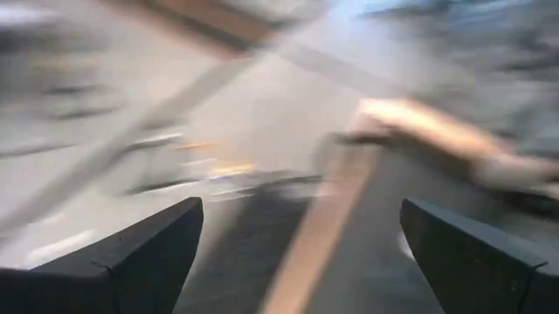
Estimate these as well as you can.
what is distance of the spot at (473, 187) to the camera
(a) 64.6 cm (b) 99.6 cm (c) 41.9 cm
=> a
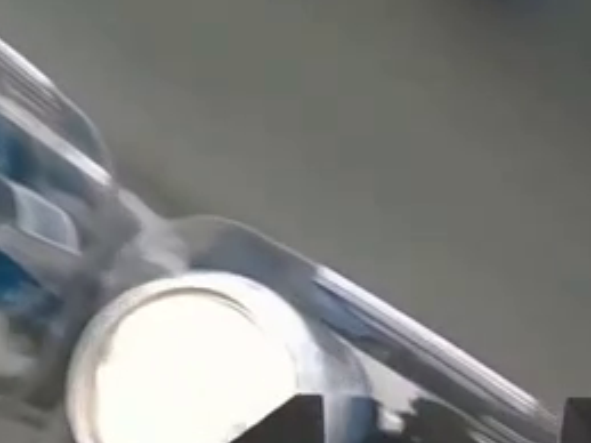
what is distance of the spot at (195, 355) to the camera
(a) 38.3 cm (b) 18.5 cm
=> b
